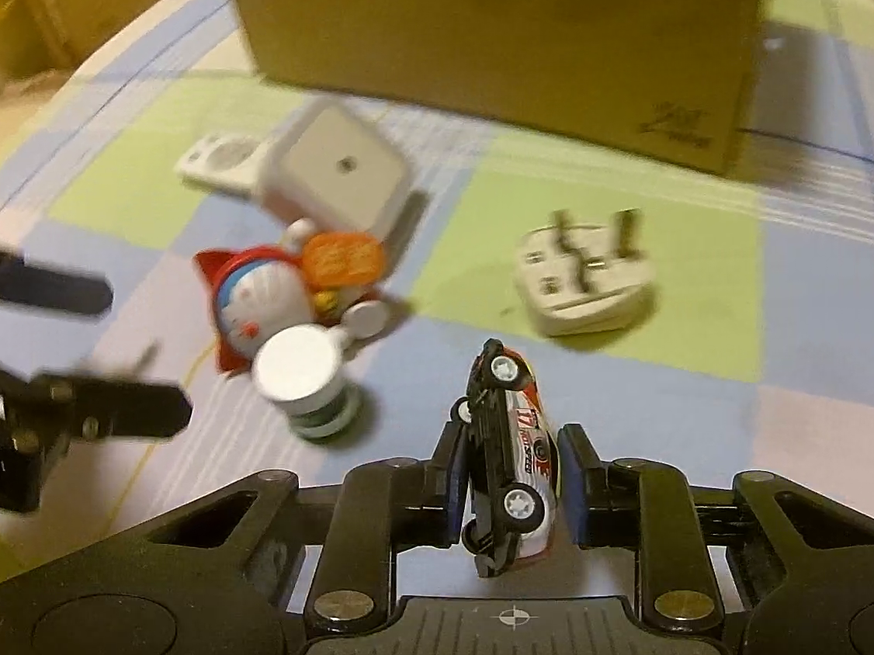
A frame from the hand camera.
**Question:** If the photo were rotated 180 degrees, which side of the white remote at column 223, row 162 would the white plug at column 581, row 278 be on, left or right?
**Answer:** left

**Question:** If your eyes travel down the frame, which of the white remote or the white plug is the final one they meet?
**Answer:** the white plug

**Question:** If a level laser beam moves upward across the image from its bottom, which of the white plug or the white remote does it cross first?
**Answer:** the white plug

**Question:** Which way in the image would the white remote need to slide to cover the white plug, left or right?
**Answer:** right

